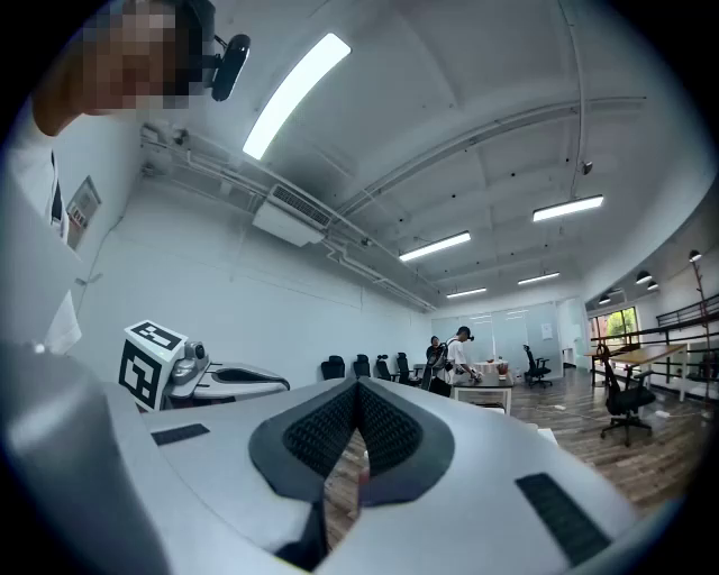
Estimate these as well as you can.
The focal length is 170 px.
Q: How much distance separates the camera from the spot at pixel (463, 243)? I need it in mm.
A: 3699 mm
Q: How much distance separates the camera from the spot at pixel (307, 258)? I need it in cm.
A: 299.1 cm
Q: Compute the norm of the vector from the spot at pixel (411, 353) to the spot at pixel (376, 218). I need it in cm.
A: 406.7 cm
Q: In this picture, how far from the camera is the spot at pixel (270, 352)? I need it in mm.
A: 2177 mm
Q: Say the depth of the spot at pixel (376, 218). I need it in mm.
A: 3132 mm
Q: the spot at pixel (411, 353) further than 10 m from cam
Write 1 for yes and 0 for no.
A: 0
